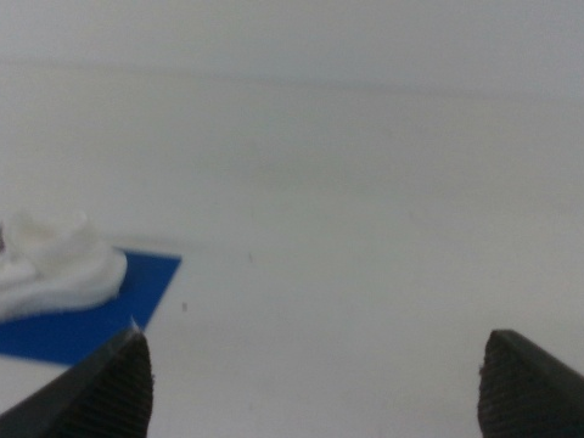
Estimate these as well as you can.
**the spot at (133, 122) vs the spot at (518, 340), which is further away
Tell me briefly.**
The spot at (133, 122), I'd say.

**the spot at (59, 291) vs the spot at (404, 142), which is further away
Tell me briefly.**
The spot at (404, 142), I'd say.

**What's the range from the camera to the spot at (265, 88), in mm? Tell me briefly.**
About 625 mm.

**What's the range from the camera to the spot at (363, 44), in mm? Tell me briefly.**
Looks like 581 mm.

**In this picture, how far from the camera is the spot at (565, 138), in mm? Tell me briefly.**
Approximately 548 mm.

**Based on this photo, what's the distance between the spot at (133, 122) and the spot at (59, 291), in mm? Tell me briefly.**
250 mm or so.

